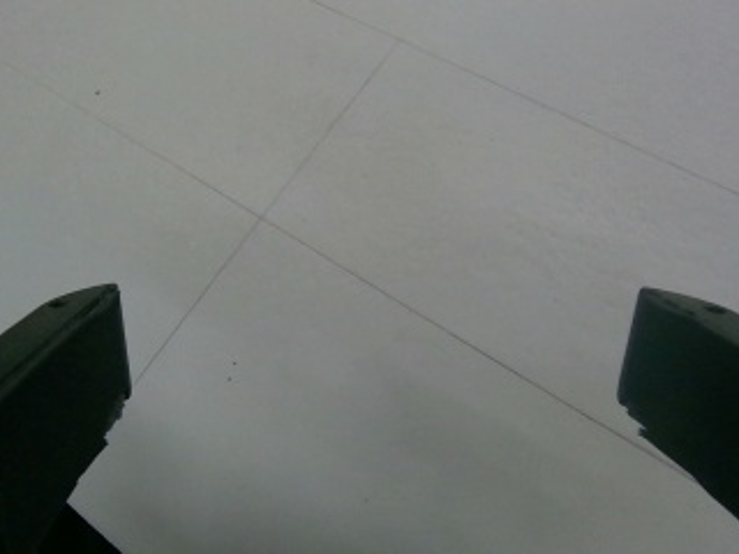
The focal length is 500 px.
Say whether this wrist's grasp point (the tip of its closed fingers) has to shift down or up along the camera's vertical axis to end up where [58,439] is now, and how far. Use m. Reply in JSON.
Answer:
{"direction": "down", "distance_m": 0.016}

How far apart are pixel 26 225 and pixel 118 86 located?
0.067 m

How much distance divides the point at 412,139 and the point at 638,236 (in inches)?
3.28

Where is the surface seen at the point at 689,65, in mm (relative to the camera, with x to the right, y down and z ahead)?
(119, -79, 197)

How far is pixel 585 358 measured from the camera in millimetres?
162

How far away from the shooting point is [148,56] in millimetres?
199

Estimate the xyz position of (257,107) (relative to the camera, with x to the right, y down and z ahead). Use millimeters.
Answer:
(-44, -66, 192)

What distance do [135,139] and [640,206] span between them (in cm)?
18.5

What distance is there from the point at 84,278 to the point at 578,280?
0.168m

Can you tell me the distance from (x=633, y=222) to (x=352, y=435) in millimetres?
117

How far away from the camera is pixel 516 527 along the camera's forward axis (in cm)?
14.7

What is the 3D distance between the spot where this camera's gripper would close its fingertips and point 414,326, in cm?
5.5

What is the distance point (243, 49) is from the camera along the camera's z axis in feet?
0.658

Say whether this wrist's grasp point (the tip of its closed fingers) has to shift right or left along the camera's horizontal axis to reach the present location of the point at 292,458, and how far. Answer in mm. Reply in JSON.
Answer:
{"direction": "left", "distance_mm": 22}

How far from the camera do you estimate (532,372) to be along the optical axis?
0.527 ft

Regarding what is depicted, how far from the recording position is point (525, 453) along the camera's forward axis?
0.502 feet

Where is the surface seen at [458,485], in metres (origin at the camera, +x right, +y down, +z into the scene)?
(0.026, 0.061, 0.150)

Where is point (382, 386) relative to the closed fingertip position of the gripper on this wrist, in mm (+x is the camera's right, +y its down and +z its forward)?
(5, 28, 46)

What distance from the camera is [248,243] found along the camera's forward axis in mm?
173

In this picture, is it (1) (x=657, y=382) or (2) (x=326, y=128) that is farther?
(2) (x=326, y=128)

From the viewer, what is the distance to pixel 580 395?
6.24 inches

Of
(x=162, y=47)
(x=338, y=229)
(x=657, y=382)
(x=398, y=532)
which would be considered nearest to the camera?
(x=657, y=382)

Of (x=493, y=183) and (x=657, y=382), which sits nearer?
(x=657, y=382)

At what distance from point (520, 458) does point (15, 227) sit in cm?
19.1

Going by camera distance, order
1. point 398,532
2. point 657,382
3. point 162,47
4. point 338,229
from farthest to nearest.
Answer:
point 162,47 > point 338,229 > point 398,532 > point 657,382

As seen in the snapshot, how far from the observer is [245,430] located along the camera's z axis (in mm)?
153

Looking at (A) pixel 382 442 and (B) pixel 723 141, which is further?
(B) pixel 723 141
